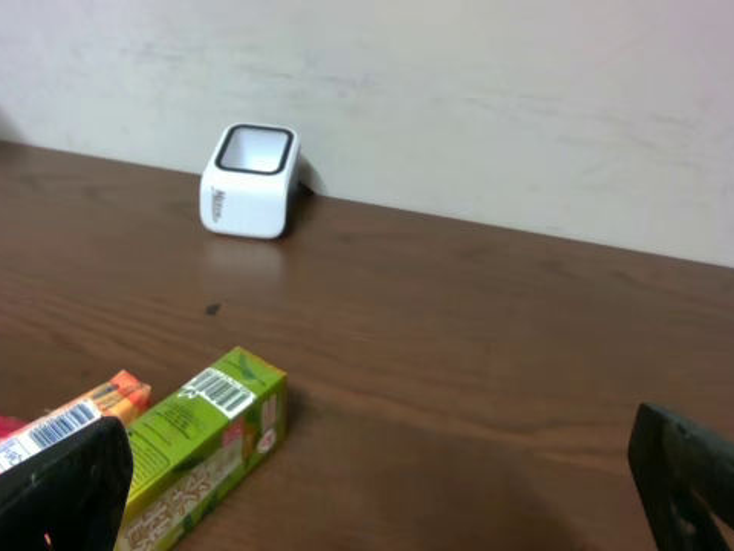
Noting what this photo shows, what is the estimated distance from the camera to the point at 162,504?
0.692 ft

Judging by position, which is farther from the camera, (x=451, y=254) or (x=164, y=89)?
(x=164, y=89)

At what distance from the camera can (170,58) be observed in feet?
1.879

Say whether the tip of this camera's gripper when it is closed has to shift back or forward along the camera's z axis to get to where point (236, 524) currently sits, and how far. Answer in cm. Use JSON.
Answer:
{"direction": "forward", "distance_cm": 15.4}

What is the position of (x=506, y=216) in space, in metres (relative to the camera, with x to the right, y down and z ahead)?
(0.162, -0.068, 0.571)

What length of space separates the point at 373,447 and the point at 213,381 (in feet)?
0.348

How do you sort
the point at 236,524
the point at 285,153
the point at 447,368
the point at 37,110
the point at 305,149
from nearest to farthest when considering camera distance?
the point at 236,524 → the point at 447,368 → the point at 285,153 → the point at 305,149 → the point at 37,110

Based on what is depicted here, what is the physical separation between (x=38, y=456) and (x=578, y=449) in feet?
1.013

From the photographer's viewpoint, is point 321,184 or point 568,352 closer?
point 568,352

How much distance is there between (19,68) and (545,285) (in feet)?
2.248

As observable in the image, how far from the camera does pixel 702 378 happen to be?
38.0 centimetres

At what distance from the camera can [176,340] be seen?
36.4 cm

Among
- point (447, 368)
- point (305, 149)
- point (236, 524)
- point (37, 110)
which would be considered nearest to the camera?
point (236, 524)

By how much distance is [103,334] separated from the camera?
362mm

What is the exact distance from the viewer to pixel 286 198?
0.483 meters

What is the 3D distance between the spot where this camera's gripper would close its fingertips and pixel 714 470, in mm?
56

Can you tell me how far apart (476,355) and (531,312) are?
0.088m

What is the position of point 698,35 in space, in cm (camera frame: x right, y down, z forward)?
(30.3, -21.9, 44.7)

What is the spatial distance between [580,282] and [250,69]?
1.388 feet

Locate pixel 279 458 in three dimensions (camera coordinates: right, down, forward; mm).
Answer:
(-50, 105, 284)

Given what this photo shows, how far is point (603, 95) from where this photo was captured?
488 millimetres

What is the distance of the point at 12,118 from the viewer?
661 mm

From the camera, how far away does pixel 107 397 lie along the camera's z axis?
0.790 ft

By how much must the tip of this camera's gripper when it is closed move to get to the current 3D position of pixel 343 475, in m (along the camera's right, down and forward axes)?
(-0.014, 0.078, 0.184)

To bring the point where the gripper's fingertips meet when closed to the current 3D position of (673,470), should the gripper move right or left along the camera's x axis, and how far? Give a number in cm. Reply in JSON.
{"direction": "right", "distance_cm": 5.1}

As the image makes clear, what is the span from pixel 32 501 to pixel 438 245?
18.91 inches

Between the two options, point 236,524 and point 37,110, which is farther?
point 37,110
